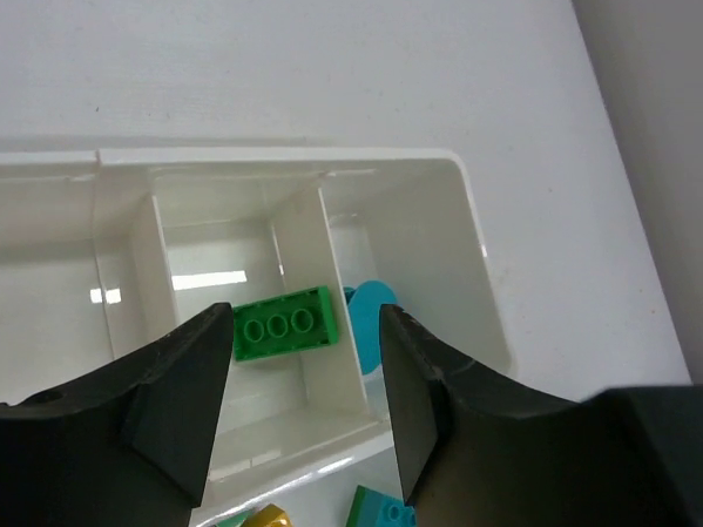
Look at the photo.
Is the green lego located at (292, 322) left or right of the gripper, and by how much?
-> Left: 1.4 centimeters.
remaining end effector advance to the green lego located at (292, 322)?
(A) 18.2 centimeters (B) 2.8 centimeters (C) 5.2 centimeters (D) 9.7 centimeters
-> (C) 5.2 centimeters
